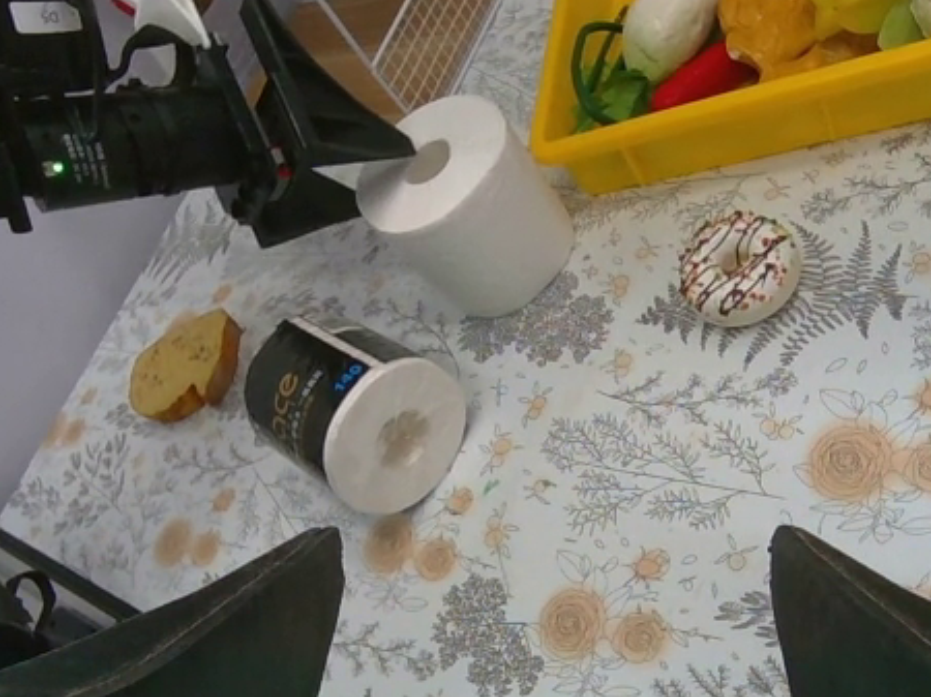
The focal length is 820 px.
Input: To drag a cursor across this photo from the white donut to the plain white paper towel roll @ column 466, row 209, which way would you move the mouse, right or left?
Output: left
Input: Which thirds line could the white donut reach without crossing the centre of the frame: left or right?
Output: right
